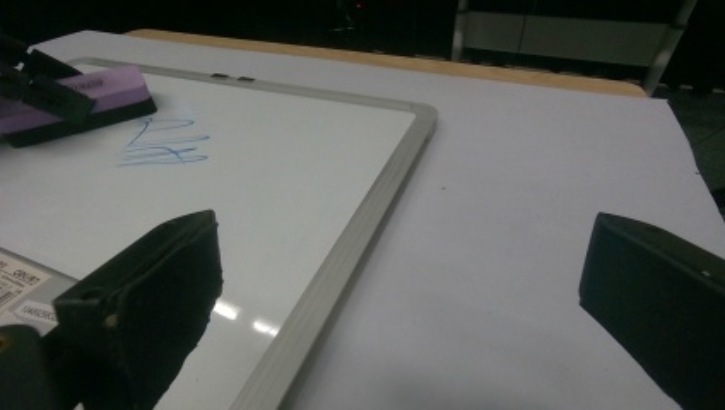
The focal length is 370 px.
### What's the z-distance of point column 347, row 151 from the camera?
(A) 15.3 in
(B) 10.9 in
B

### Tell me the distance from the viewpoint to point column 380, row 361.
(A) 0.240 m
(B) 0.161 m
B

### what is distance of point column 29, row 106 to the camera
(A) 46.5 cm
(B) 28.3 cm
B

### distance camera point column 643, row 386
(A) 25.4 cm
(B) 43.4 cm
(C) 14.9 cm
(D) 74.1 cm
C

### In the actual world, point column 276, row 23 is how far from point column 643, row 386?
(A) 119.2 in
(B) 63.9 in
B

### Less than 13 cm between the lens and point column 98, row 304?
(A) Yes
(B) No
A

